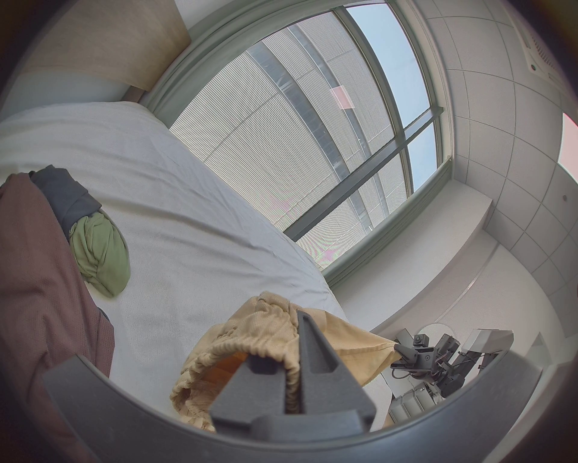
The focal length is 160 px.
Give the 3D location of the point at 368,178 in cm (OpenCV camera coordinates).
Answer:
(79.0, -52.8, 139.6)

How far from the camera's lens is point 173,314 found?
0.699 feet

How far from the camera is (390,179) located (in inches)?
63.23

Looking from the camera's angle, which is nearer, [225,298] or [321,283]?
[225,298]

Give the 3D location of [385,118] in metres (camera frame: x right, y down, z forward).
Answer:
(1.004, -1.173, 1.225)

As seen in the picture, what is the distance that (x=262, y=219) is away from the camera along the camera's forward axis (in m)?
1.115

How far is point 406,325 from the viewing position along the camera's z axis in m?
1.672

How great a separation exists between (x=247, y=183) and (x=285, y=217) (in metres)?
0.503

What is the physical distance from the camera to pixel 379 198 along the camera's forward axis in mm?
1684

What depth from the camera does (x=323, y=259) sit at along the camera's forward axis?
1.903m

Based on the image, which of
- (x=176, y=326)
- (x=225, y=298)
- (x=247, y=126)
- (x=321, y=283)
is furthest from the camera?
(x=321, y=283)

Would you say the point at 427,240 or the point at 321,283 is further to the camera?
the point at 427,240

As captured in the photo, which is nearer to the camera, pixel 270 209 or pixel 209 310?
pixel 209 310

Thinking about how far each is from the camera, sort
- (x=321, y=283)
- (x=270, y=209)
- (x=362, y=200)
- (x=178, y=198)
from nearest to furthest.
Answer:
(x=178, y=198) → (x=321, y=283) → (x=270, y=209) → (x=362, y=200)

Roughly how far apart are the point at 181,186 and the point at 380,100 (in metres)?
1.804

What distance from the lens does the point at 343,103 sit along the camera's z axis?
3.460 feet

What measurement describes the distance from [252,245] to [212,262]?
293 millimetres

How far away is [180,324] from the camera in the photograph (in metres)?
0.212

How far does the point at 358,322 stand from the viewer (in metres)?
1.713

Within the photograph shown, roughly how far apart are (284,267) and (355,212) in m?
1.223

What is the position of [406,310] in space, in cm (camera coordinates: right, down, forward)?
(164.2, 108.8, 170.1)

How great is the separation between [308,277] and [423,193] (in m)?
1.974

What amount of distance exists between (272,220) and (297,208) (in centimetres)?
27.4
